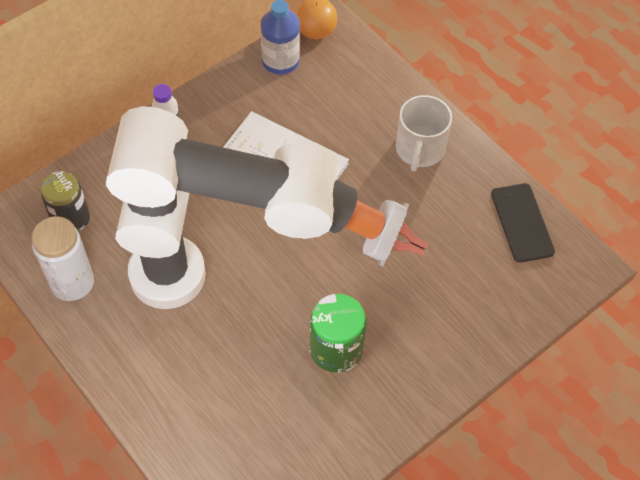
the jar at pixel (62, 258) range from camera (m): 1.6
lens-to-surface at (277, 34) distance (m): 1.8
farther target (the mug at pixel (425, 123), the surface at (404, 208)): mug at pixel (425, 123)
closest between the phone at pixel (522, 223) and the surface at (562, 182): phone at pixel (522, 223)
